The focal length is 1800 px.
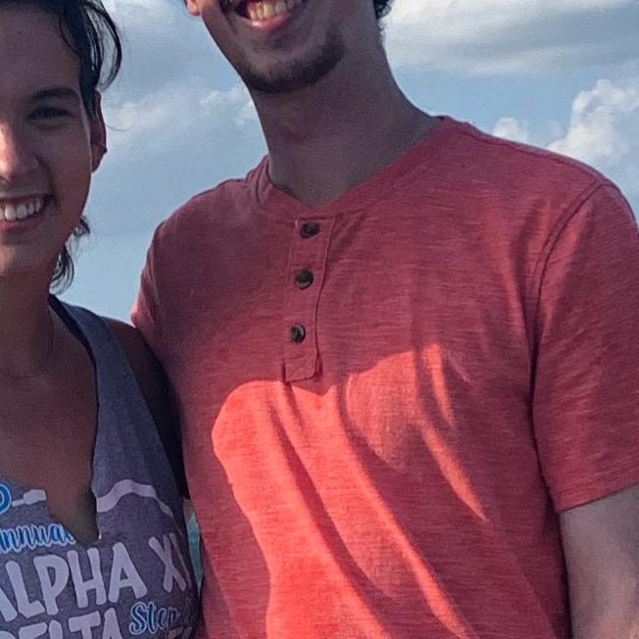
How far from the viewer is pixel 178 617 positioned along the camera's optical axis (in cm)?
243

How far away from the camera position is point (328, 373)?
7.61ft

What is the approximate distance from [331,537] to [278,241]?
1.42ft

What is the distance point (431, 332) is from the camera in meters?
2.29

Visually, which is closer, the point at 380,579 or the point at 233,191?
the point at 380,579

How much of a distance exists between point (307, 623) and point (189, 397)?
0.41m

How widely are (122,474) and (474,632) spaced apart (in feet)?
1.77

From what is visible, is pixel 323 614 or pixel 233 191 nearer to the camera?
pixel 323 614

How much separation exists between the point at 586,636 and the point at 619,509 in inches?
6.6

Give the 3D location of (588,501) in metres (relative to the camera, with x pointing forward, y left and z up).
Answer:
(2.23, -0.34, -0.23)

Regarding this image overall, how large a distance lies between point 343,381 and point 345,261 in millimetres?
171

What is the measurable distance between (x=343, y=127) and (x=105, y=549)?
2.12ft

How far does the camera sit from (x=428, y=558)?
223 centimetres

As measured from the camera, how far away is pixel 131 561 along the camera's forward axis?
238 cm

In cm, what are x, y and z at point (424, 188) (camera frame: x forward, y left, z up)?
(238, -14, 17)

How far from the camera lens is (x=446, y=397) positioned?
2.26m

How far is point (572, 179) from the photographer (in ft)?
7.61

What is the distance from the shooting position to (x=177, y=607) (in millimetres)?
2430

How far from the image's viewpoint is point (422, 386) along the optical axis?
7.46 ft

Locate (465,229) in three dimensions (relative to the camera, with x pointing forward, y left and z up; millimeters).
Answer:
(2330, -188, 115)
